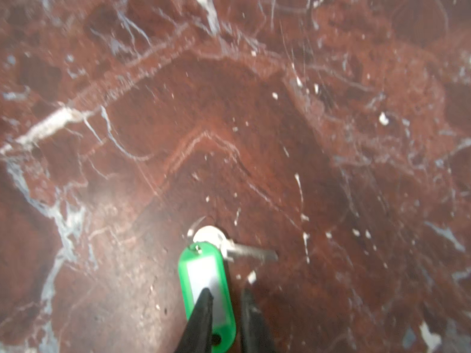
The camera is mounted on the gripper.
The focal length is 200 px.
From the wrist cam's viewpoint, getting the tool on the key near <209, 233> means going up.
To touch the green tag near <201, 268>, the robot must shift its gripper 0.4 inches left, 0.3 inches up and 0.4 inches forward.
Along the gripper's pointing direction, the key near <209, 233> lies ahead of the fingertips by 0.9 inches.
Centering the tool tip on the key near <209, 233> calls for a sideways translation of 0.2 inches left.
